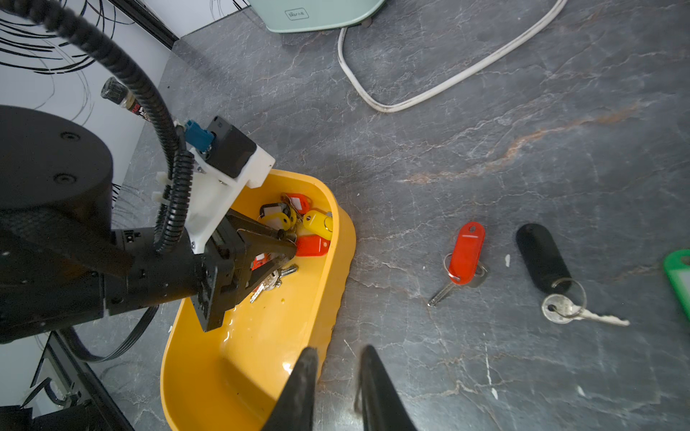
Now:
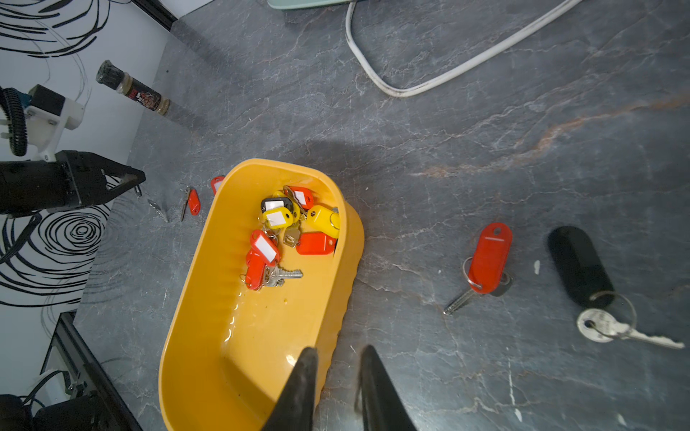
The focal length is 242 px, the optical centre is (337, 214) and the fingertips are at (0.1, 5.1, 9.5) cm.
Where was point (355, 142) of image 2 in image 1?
[347, 152]
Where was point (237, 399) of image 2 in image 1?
[235, 398]
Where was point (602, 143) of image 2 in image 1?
[558, 152]
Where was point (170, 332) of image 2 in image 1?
[170, 337]
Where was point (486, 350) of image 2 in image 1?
[466, 336]
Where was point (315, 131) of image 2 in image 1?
[310, 142]
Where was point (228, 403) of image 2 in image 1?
[226, 401]
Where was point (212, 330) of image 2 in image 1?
[211, 333]
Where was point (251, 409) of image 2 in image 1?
[250, 407]
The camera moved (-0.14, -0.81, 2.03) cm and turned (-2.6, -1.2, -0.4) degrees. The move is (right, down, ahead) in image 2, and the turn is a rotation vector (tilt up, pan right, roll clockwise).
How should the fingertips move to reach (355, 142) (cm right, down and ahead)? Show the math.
In image 1: (347, 152)
Lens distortion: small
With the camera's turn undone = (347, 152) rotated by (2.6, 1.2, 0.4) degrees = (353, 140)
Disparity in x = 353 − 355 = -2 px, too small to triangulate
Depth ≈ 26.1 cm
Right of the camera ≈ 1.9 cm
Down from the camera ≈ -7.3 cm
Offset = (right, down, depth) − fingertips = (1.9, -7.3, 26.1) − (0.1, 5.1, 9.5) = (1.8, -12.4, 16.6) cm
Between the fingers? no
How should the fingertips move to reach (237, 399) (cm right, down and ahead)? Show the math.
In image 1: (235, 398)
Lens distortion: small
With the camera's turn undone = (235, 398) rotated by (2.6, 1.2, 0.4) degrees = (243, 379)
Disparity in y = 379 − 399 = -20 px
Pixels from centre = 379 − 214 = 165 px
Depth = (focal length × move down − pixels from centre × move ahead) / disparity = (242 × (-0.81) − 165 × 2.03) / (-20) = (-196.02 − 334.95) / (-20) = -530.97 / (-20) = 26.5 cm
Right of the camera ≈ -11.1 cm
Down from the camera ≈ 19.0 cm
Offset = (right, down, depth) − fingertips = (-11.1, 19.0, 26.5) − (0.1, 5.1, 9.5) = (-11.2, 13.9, 17.0) cm
Between the fingers? no
